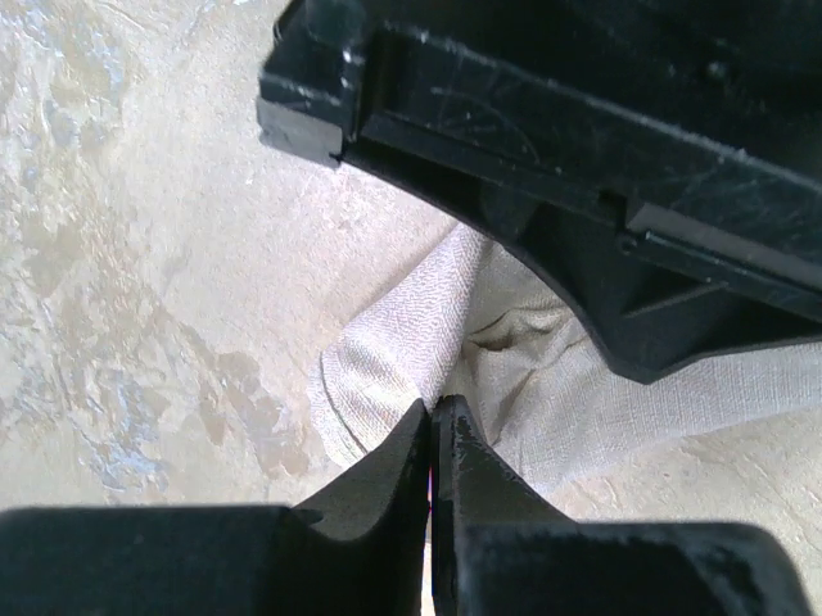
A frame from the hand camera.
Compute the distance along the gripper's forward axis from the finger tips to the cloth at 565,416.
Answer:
0.5 in
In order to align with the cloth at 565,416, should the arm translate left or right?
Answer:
Right
